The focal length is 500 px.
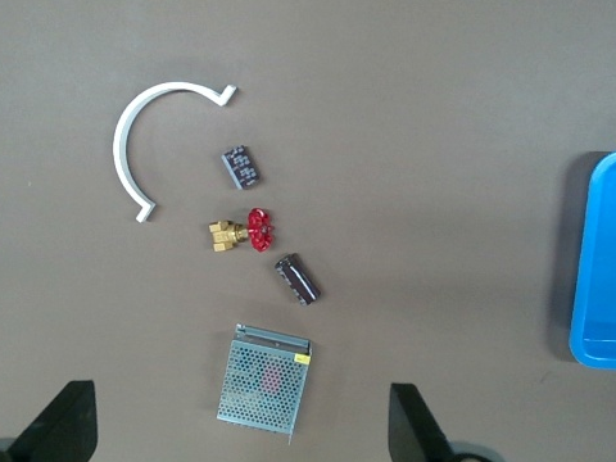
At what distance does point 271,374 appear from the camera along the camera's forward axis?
626mm

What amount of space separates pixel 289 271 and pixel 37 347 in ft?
1.180

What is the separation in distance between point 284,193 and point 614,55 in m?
0.415

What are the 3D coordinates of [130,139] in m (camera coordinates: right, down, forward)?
(-0.220, -0.114, 0.600)

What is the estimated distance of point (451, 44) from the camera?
1.930ft

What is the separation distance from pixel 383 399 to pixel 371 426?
0.042m

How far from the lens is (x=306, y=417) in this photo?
2.194ft

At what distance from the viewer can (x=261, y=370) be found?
625 mm

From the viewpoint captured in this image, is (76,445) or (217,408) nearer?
(76,445)

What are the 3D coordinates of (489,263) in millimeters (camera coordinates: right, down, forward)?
(225, 41, 635)

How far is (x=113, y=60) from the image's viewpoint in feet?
1.911

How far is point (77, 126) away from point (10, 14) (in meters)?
0.154

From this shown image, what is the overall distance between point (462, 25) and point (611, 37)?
17.1cm

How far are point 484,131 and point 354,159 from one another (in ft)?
0.516

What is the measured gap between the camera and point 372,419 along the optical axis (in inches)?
26.39

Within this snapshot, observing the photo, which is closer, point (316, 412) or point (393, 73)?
point (393, 73)

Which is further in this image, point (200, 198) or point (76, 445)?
point (200, 198)

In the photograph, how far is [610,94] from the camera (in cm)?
60.2

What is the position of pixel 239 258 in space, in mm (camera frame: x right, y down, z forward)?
(-88, 35, 629)

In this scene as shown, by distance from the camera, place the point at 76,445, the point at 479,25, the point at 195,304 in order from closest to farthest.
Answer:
the point at 76,445, the point at 479,25, the point at 195,304

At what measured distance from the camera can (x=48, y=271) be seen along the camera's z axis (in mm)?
628

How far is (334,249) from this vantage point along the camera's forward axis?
0.629 meters

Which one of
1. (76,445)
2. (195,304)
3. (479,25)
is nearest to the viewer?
(76,445)
